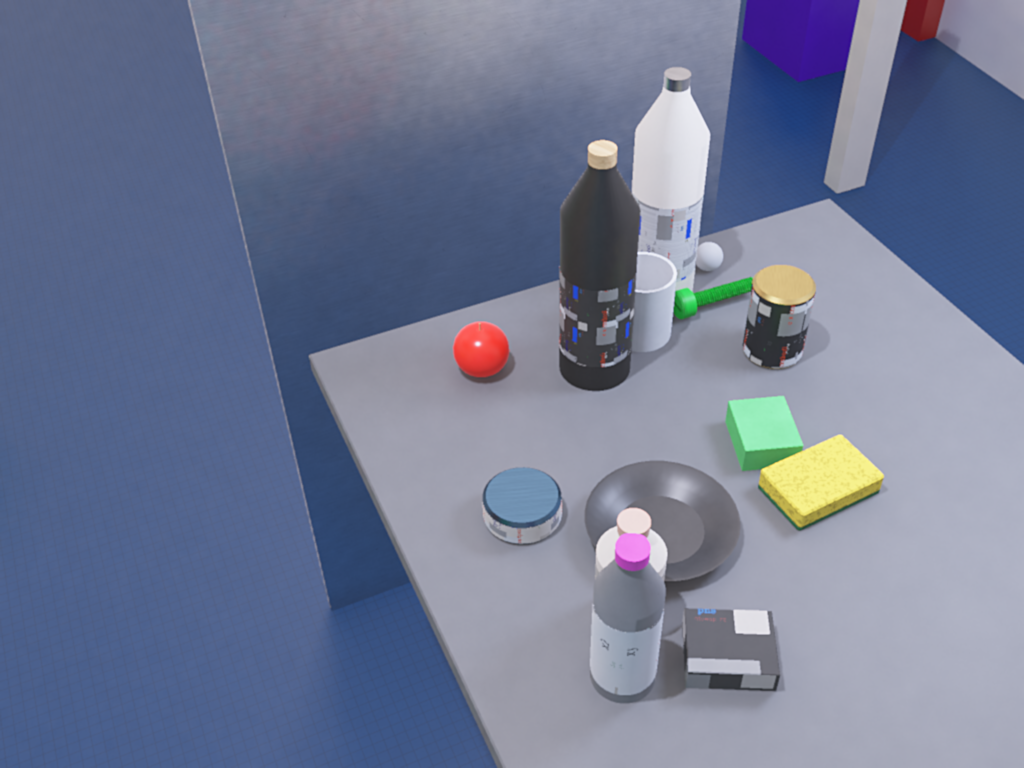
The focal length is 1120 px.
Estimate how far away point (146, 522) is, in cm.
242.8
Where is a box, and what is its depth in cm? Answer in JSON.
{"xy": [730, 649], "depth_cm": 105.1}
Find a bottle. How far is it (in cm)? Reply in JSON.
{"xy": [626, 622], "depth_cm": 95.4}
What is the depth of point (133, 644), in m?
2.203
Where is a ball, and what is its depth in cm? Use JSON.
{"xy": [709, 256], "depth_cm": 148.7}
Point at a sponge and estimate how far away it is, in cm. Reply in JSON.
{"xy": [820, 482], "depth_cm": 119.8}
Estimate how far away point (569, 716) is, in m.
1.036
